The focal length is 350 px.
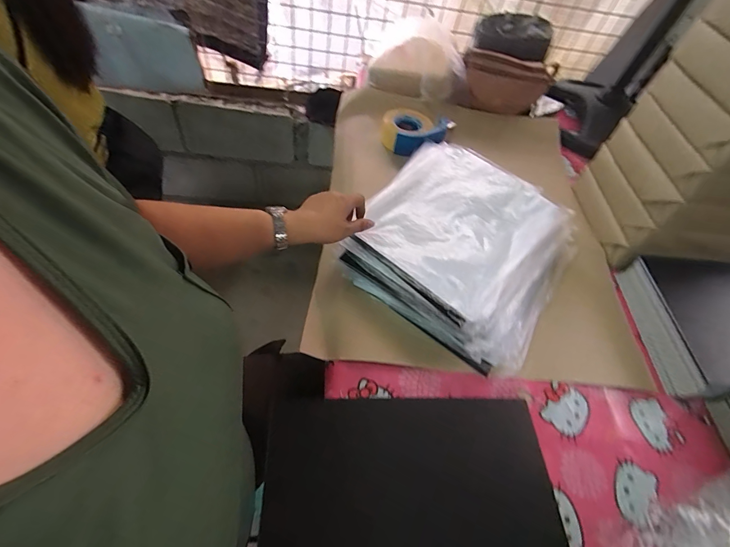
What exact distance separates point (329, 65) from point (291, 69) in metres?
0.126

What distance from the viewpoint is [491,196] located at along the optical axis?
2.367 feet

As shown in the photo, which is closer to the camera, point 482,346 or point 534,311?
point 482,346

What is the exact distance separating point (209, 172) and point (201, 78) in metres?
0.343

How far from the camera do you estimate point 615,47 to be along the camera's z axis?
1.124 meters

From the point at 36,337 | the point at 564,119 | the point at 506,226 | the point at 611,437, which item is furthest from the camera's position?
the point at 564,119

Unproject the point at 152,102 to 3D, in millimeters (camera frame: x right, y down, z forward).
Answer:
(-703, -567, 1187)

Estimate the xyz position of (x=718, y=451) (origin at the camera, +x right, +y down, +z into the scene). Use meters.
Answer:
(0.552, 0.278, 0.539)

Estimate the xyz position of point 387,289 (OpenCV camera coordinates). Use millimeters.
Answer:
(40, 28, 598)

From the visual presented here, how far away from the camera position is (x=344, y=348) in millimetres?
568

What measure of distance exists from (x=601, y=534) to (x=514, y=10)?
127.5cm

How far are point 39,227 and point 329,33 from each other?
1.150 meters

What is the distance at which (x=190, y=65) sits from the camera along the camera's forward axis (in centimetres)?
111.9

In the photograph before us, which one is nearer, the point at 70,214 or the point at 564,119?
the point at 70,214

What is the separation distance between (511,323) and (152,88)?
4.242 ft

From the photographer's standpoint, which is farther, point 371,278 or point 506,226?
point 506,226

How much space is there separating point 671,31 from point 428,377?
1.231m

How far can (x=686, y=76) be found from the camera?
0.621m

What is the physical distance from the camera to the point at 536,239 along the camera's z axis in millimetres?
663

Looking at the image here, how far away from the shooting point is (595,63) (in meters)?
1.159

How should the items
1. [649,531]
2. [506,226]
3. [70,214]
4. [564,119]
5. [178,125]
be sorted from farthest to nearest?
1. [178,125]
2. [564,119]
3. [506,226]
4. [649,531]
5. [70,214]

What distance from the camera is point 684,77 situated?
62.6cm

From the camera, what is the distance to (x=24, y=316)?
0.573 feet
